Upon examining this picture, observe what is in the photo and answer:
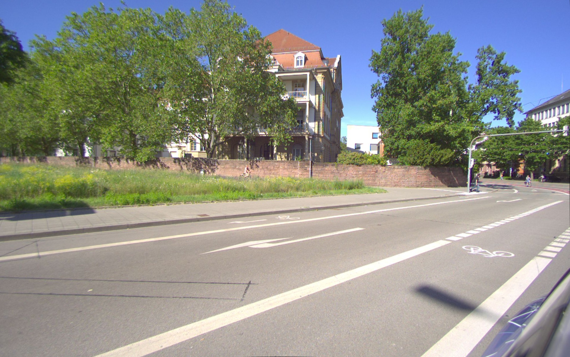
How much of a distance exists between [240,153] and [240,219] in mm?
33704

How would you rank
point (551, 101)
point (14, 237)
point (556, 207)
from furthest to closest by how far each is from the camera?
point (551, 101) → point (556, 207) → point (14, 237)

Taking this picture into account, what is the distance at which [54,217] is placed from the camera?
27.4ft

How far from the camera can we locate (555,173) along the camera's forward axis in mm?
74523

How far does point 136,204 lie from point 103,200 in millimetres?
1088

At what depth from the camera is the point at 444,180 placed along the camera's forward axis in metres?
33.7

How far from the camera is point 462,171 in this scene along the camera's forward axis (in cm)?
3630

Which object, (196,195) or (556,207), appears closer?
(196,195)

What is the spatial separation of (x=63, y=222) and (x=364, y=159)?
27347mm

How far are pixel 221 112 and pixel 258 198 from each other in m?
15.0

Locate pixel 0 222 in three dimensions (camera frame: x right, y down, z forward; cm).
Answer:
(-713, 115, 748)

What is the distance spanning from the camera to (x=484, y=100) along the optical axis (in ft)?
103

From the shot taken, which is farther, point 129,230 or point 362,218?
point 362,218

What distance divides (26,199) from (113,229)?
4296mm

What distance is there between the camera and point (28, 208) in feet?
29.5

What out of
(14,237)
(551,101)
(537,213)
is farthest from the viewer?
(551,101)

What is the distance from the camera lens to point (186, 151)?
7038cm

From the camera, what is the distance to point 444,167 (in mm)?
33582

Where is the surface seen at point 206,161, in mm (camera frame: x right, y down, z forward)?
(-8319, -1420, 32680)

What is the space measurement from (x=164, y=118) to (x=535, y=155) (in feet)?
277

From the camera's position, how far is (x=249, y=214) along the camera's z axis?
10574 millimetres

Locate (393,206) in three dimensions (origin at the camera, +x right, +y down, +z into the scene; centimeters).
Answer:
(538, 146, 1408)

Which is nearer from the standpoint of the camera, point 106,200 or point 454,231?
point 454,231
